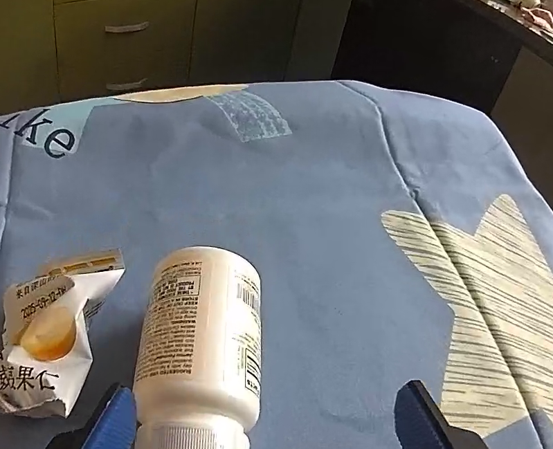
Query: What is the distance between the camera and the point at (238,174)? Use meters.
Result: 0.260
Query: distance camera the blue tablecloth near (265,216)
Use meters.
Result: 0.244
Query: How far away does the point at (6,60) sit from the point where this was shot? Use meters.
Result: 1.074
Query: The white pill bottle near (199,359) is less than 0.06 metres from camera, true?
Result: no
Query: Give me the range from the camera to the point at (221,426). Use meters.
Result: 0.120
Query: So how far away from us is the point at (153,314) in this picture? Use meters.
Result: 0.147
